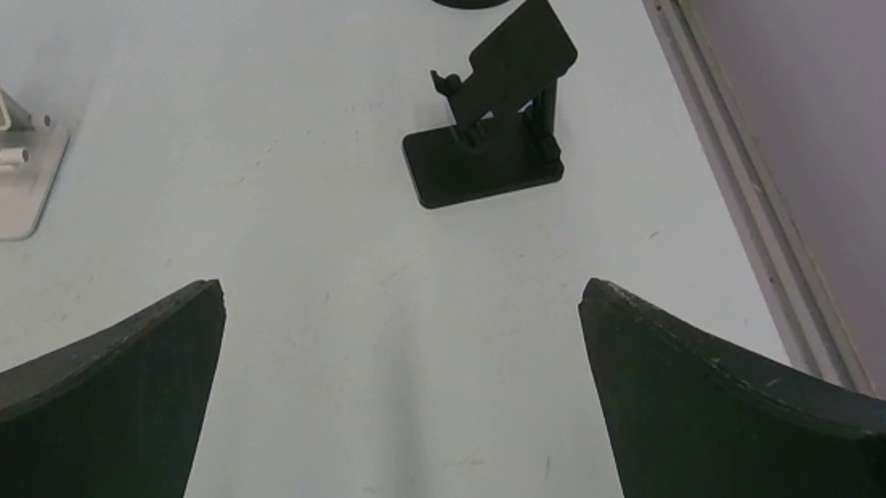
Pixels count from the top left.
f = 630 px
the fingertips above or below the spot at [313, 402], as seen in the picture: Above.
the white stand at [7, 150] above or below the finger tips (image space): Above.
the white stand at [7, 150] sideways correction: Left by 0.29m.
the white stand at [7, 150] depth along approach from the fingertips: 0.24m.
